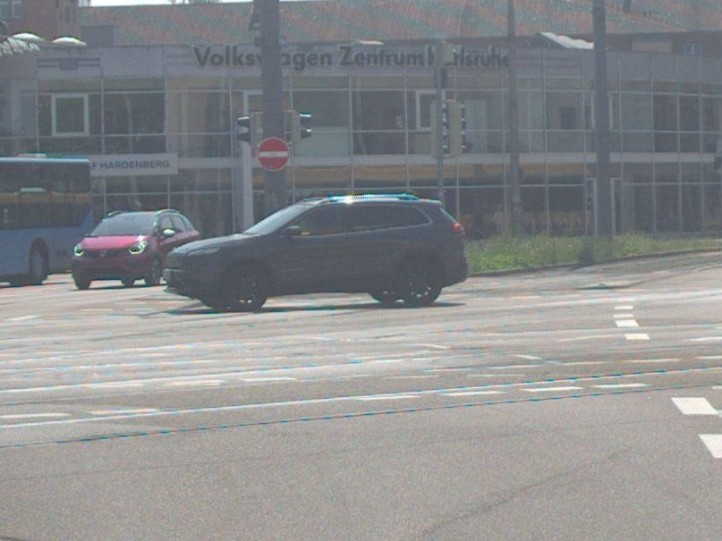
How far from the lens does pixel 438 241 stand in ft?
152

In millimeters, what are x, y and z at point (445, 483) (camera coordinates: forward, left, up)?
(17166, -474, -1186)

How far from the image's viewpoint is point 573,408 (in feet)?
72.4

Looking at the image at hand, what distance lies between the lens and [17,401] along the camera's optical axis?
954 inches

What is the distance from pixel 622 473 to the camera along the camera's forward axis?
58.2ft

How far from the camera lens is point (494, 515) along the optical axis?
15.5m

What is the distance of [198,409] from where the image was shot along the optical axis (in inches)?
896

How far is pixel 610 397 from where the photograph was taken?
908 inches

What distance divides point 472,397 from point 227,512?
25.3 ft

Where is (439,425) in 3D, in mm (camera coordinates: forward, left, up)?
(20582, -529, -1035)

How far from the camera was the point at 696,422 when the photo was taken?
2072cm

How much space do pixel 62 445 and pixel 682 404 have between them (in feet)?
16.7

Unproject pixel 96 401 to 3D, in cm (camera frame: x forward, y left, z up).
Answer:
(2406, 207, -101)

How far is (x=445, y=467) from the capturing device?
1790 cm
